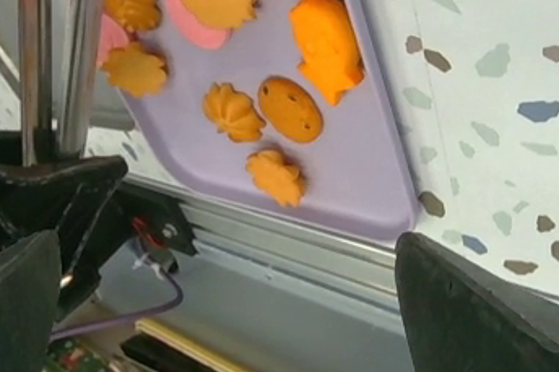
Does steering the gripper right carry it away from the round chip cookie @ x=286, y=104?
no
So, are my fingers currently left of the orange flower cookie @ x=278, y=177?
yes
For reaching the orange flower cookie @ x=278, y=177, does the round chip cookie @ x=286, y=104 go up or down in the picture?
down
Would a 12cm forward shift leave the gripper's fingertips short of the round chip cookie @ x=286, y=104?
yes
